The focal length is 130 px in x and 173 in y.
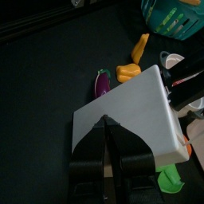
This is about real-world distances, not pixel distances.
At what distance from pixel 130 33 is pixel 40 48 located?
0.835ft

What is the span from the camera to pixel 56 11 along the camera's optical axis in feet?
0.984

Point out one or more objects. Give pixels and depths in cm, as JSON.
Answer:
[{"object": "purple eggplant", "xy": [102, 82], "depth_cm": 23.7}, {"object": "yellow pepper", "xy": [127, 73], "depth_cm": 28.8}]

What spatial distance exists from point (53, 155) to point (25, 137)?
0.048 m

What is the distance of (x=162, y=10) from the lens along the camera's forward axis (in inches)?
14.17

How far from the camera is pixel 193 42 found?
48.0 centimetres

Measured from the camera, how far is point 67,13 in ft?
1.031

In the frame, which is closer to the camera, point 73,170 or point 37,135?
point 73,170

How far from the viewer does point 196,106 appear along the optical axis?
24.2 cm

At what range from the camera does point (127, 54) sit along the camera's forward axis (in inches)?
13.28

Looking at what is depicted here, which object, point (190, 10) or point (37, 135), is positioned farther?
point (190, 10)

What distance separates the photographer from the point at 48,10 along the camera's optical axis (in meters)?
0.290

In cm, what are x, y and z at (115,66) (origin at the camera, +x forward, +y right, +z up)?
(30.8, 3.3, 6.7)

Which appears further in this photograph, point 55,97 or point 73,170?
point 55,97

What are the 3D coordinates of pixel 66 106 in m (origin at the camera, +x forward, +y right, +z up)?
(0.232, -0.067, -0.005)

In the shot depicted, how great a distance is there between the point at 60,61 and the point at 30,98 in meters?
0.084

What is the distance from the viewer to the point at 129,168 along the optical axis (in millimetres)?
71

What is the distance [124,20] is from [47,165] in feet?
1.198
